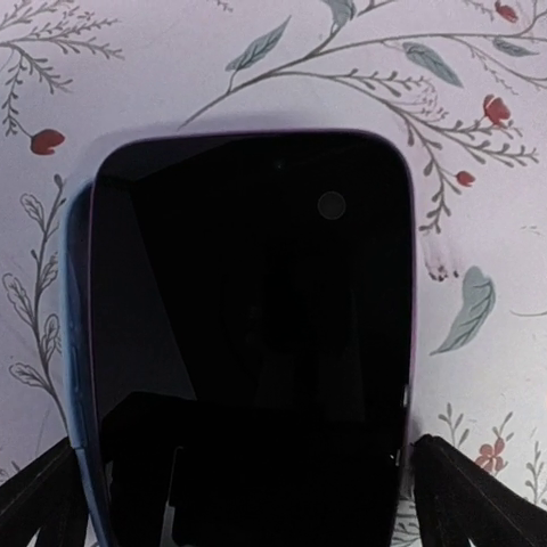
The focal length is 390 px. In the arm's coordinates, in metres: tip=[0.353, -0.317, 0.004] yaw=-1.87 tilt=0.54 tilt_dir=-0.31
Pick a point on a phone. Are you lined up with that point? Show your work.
Phone: at (237, 390)
Spot straight below the gripper: (252, 464)
Gap right in the image ≈ -0.004 m
Gap up in the image ≈ 0.022 m
Image right, in the arm's axes = (cos(yaw), sin(yaw)) = (cos(-1.87), sin(-1.87)) = (-0.295, -0.956)
Image up, in the arm's axes = (-sin(yaw), cos(yaw)) = (0.956, -0.295)
Move = gap right × image right + gap up × image up = -0.004 × (-0.295, -0.956) + 0.022 × (0.956, -0.295) = (0.022, -0.003) m
New position = tip + move = (0.353, -0.317) + (0.022, -0.003) = (0.375, -0.320) m
Length of the move = √(0.022² + (-0.003)²) = 0.022 m
Lined up (within 0.02 m)? 0.022 ≥ 0.02, so no
